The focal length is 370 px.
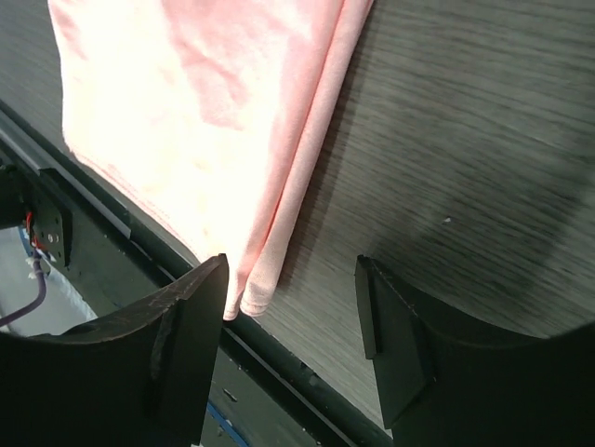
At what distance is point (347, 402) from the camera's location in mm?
197

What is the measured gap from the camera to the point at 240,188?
0.614ft

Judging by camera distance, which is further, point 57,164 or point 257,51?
point 57,164

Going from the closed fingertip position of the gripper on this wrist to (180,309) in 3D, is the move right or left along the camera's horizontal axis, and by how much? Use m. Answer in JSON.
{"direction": "left", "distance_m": 0.028}

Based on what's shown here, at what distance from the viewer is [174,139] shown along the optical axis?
214 millimetres

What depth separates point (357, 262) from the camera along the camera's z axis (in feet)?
0.497

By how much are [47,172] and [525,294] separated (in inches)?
16.23

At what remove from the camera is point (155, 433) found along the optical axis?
0.267 feet

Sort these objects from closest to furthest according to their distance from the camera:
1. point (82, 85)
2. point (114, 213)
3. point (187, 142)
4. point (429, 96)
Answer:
1. point (429, 96)
2. point (187, 142)
3. point (82, 85)
4. point (114, 213)

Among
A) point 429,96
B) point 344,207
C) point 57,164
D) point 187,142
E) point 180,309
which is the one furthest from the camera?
point 57,164

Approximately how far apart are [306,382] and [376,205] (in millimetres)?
128

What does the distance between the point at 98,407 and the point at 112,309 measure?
30.9 cm

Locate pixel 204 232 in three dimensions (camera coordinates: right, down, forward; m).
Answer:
(-0.055, 0.005, 0.214)

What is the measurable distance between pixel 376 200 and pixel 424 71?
0.161 feet

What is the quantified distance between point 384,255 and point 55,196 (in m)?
0.341

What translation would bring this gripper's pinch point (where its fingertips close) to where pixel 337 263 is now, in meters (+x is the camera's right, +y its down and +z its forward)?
(0.020, 0.000, 0.013)

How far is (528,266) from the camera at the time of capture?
11.5cm

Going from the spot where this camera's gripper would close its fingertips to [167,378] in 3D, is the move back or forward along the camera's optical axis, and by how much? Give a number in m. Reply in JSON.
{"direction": "back", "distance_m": 0.063}

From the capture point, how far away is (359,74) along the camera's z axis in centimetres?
13.5

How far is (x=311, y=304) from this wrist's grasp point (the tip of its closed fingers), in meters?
0.038

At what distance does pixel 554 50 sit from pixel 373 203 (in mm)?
73

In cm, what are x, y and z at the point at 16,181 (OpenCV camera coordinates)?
(-29.0, -4.3, 37.0)

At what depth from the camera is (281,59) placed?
0.149 metres

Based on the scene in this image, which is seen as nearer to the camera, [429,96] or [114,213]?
[429,96]

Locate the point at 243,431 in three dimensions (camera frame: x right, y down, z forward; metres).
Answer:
(-0.038, 0.142, 0.247)

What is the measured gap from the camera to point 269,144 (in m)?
0.153

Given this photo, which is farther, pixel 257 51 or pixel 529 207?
pixel 257 51
